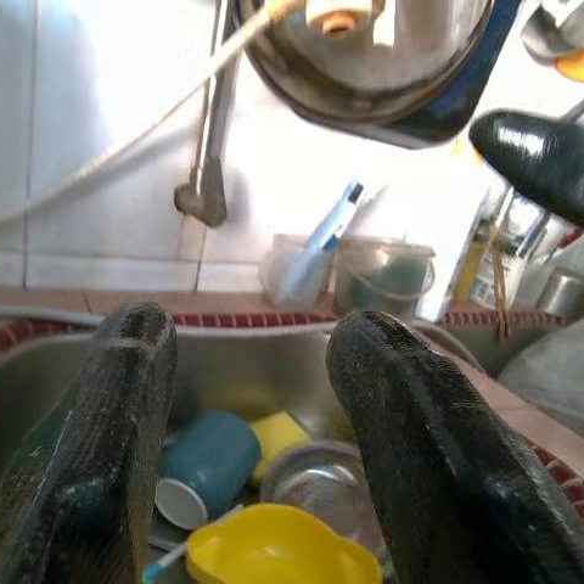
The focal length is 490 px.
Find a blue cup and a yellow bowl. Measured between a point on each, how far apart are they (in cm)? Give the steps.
Blue cup: at (209, 465), depth ≈ 43.6 cm
Yellow bowl: at (278, 544), depth ≈ 39.3 cm
Offset in the image plane ≈ 7.4 cm
Depth offset = 43.6 − 39.3 = 4.3 cm
Distance = √(offset in the image plane² + depth offset²) = √(7.4² + 4.3²) = 8.6 cm
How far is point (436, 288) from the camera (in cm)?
60.8
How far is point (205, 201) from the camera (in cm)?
46.2
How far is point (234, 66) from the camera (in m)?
0.491
